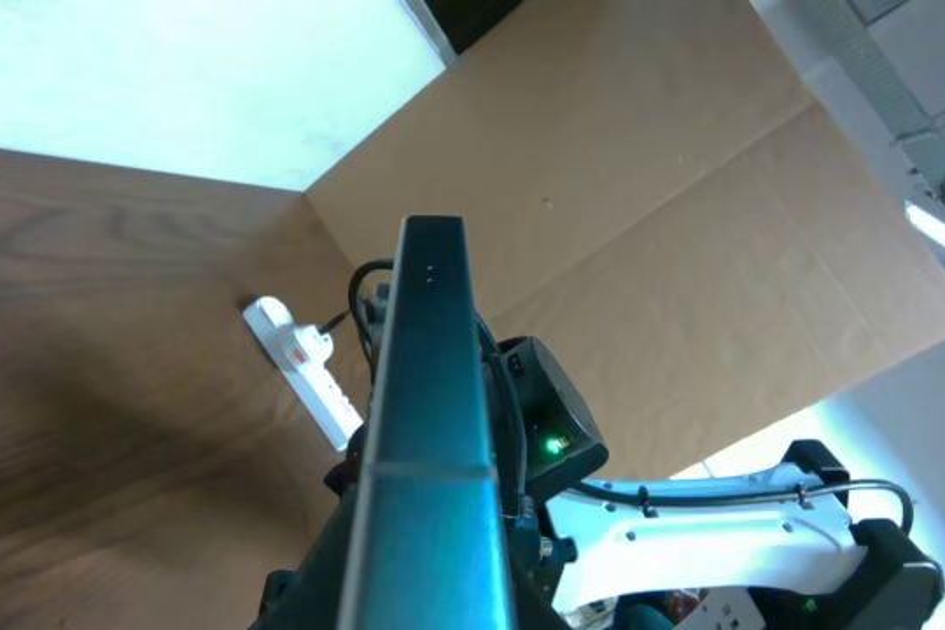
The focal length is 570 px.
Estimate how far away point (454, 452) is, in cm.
6.8
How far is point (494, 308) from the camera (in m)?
1.028
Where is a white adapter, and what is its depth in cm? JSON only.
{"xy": [298, 349], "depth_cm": 65.6}
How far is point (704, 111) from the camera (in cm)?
88.0
